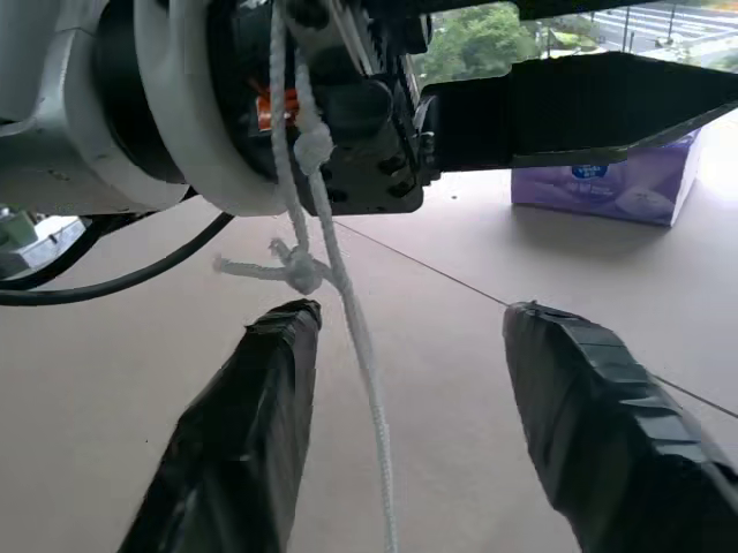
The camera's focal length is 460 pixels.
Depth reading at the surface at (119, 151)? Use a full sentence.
From where the picture was taken, the surface at (119, 151) is about 0.103 metres away.
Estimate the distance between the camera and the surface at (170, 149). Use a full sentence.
The surface at (170, 149) is at a depth of 0.088 metres.
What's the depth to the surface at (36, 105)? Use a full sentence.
The range from the camera to the surface at (36, 105) is 0.095 metres.
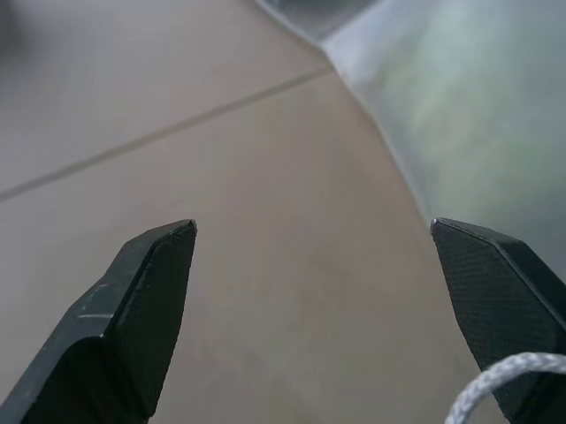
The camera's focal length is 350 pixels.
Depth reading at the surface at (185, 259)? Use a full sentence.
From where the picture was taken, the surface at (185, 259) is about 0.087 metres away.
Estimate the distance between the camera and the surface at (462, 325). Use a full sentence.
The surface at (462, 325) is at a depth of 0.085 metres.
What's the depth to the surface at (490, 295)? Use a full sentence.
The range from the camera to the surface at (490, 295) is 0.073 metres.
